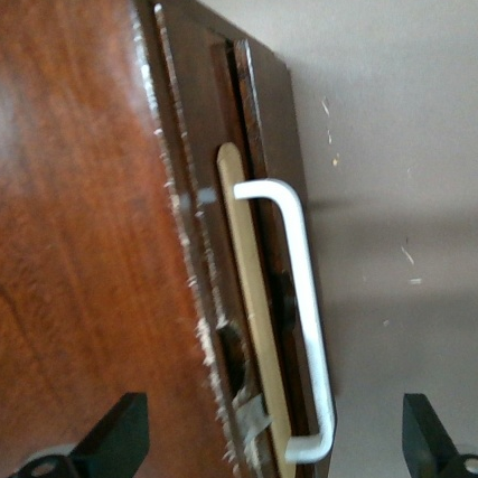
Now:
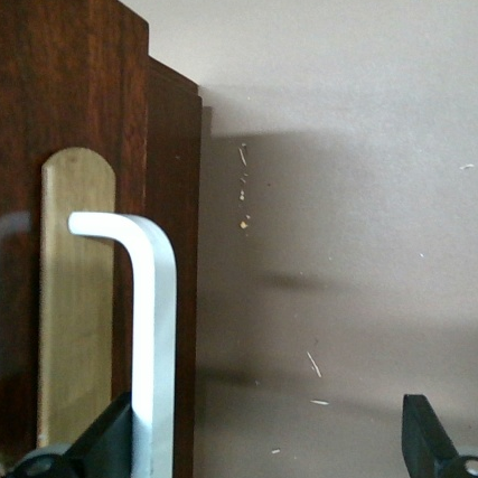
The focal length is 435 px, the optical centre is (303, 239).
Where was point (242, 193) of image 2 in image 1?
[330, 136]
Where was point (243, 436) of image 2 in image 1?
[358, 319]
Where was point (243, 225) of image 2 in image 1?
[335, 162]
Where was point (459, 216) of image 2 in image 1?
out of view
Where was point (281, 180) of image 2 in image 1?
[361, 122]
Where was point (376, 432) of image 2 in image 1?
[458, 291]
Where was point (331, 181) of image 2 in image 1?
[402, 117]
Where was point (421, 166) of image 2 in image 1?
[471, 95]
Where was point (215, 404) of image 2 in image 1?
[331, 302]
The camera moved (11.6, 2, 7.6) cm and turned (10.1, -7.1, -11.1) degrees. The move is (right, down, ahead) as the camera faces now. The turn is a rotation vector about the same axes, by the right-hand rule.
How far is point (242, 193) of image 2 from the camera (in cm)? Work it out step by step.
Same point in image 1: (330, 136)
Lens distortion: small
Corrected for the turn = (330, 136) rotated by (-10.1, 7.1, 11.1) degrees = (395, 225)
Disparity in x = 395 - 242 = 153 px
Pixels from centre = 395 - 303 = 92 px
Depth = (focal length * move right - pixels from centre * move ahead) / disparity = (435 * 11.6 - 92 * 7.6) / 153 = (5046 - 699.2) / 153 = 4346.8 / 153 = 28.4 cm
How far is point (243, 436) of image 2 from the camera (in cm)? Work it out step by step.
Same point in image 1: (358, 319)
Lens distortion: small
Corrected for the turn = (358, 319) rotated by (-10.1, 7.1, 11.1) degrees = (392, 420)
Disparity in x = 392 - 243 = 149 px
Pixels from centre = 392 - 303 = 89 px
Depth = (focal length * move right - pixels from centre * move ahead) / disparity = (435 * 11.6 - 89 * 7.6) / 149 = (5046 - 676.4) / 149 = 4369.6 / 149 = 29.3 cm
